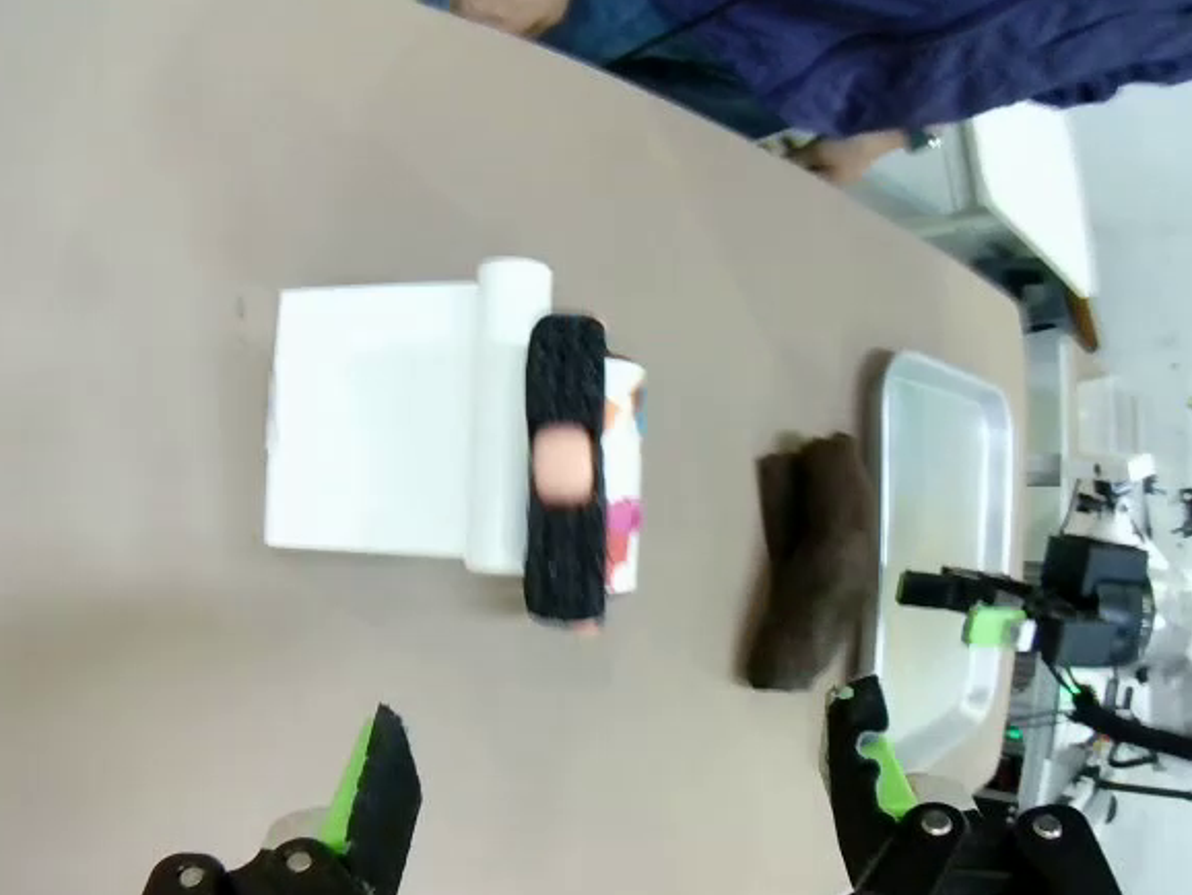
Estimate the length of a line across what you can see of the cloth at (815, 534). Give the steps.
Real span ≈ 16.7 cm
Edge pixels: (800, 690), (826, 435)
Apparent span = √((826 - 800)² + (690 - 435)²) = 256 px
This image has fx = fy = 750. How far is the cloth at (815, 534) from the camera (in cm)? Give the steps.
Distance = focal length × real span / apparent span = 750 × 16.7 / 256 = 48.9 cm
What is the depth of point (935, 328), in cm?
60.5
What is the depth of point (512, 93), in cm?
34.7
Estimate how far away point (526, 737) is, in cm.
36.4
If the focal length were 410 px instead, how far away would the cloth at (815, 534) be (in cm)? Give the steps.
Distance = focal length × real span / apparent span = 410 × 16.7 / 256 = 26.7 cm
